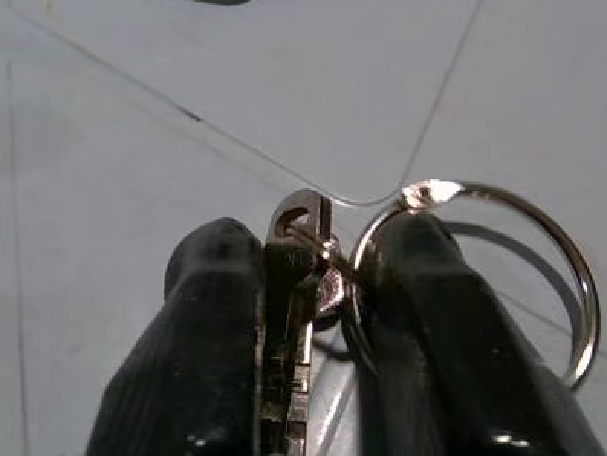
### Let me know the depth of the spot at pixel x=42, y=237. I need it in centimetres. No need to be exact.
Depth: 11 cm.

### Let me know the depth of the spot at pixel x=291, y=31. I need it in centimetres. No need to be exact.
Depth: 15 cm.

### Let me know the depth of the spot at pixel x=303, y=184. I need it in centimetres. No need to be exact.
Depth: 12 cm.

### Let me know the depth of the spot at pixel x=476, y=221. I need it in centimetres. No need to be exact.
Depth: 13 cm.

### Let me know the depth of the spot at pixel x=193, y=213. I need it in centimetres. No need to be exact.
Depth: 12 cm.

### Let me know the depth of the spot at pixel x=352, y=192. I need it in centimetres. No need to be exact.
Depth: 12 cm.

